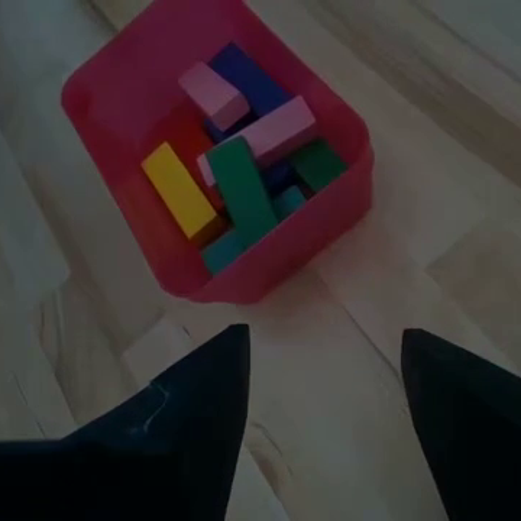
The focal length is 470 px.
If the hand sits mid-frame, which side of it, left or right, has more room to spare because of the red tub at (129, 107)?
right
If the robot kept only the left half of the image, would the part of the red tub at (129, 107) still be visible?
yes
